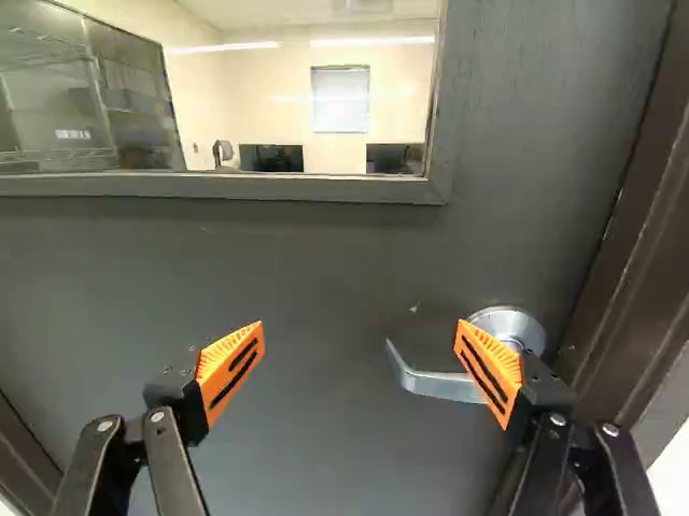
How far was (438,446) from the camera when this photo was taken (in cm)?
33.4

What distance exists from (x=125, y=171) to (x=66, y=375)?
339 mm

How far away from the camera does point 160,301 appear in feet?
0.950

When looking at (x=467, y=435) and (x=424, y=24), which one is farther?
(x=467, y=435)

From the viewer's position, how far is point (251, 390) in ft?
1.076

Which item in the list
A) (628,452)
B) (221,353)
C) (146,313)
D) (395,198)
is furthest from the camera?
(146,313)

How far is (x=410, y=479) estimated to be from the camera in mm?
365

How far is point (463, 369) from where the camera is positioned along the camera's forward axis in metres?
0.280

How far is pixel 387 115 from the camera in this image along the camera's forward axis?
0.660 ft

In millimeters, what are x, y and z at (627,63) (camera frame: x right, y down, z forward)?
(192, -144, 168)

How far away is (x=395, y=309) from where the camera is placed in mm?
263

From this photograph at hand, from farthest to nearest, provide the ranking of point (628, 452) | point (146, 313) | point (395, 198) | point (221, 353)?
point (146, 313) > point (395, 198) > point (221, 353) > point (628, 452)

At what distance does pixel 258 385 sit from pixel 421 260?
0.833ft

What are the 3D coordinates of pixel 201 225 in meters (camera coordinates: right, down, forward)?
(-0.148, -0.043, 0.250)

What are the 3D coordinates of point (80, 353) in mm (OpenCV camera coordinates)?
(-368, 113, 335)

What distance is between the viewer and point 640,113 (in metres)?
0.178

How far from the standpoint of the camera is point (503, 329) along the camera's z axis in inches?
9.76

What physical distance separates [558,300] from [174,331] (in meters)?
0.414

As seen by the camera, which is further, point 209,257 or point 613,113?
point 209,257

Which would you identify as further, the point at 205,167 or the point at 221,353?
the point at 205,167

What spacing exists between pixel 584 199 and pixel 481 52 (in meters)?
0.140

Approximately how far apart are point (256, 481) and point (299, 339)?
296 mm

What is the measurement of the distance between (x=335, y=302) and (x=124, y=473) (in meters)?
0.189
